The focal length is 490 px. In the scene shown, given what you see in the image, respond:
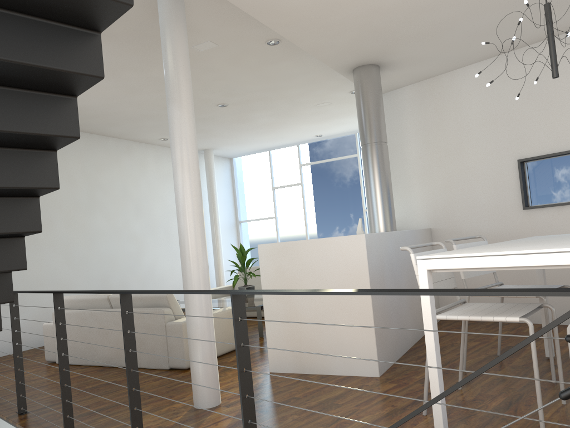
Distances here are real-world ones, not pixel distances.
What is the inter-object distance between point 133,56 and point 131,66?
8.3 inches

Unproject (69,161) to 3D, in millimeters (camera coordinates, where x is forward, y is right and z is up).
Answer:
(5746, -2511, 756)

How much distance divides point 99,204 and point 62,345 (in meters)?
3.94

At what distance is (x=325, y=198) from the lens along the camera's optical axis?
25.8ft

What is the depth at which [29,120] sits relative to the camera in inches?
72.0

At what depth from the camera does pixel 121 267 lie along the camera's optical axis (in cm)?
626

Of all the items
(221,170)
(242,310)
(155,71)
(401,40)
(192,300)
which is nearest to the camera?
(242,310)

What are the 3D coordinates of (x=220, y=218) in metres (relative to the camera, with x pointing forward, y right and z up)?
(8.22, -1.08, 0.14)

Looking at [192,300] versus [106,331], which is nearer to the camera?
[192,300]

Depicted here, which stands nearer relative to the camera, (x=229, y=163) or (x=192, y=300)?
(x=192, y=300)

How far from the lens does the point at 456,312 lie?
2227 mm

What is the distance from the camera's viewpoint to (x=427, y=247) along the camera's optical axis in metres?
4.35

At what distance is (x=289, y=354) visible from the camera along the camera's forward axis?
3.17 metres

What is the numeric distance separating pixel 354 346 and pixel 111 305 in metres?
2.09

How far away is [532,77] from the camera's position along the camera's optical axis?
3.88 meters

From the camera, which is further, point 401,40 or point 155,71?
point 155,71

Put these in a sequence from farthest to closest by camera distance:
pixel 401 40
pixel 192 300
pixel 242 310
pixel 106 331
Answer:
1. pixel 106 331
2. pixel 401 40
3. pixel 192 300
4. pixel 242 310

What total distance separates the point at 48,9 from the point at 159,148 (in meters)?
5.63

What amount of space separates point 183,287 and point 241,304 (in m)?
1.30

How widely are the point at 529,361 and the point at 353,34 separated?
2.36 meters

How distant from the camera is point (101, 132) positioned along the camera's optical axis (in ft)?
19.9

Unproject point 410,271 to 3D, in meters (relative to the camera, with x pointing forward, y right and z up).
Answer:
(3.75, 0.95, -0.34)

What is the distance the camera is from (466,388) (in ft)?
8.36
